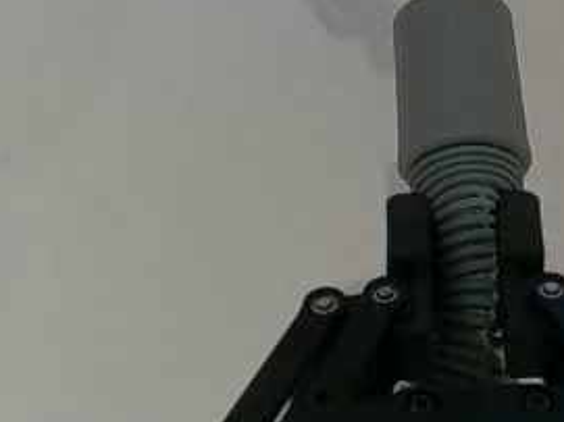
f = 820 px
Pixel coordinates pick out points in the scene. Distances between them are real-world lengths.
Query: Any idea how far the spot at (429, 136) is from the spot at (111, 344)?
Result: ~15.2 centimetres
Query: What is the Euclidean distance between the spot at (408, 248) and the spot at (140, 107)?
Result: Best guess: 21.1 centimetres.
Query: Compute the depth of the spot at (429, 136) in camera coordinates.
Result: Roughly 17.1 centimetres.
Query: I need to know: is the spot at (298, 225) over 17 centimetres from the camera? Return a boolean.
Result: true
